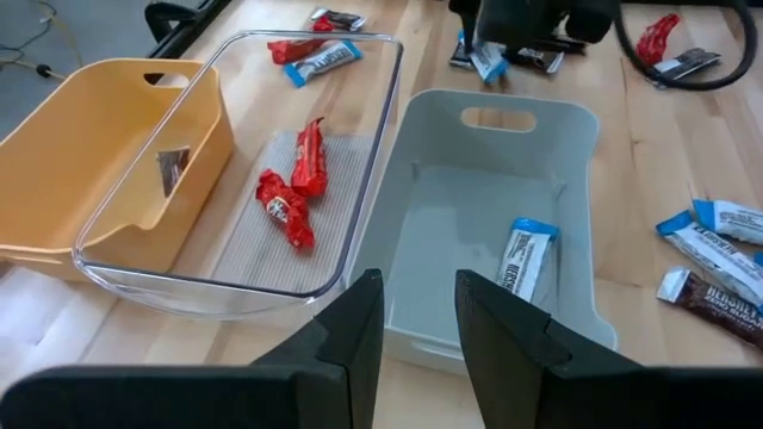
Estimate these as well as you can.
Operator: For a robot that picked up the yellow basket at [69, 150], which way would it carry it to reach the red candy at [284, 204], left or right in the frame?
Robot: right
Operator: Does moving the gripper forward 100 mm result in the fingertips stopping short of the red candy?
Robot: yes
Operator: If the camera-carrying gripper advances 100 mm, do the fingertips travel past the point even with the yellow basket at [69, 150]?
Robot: no
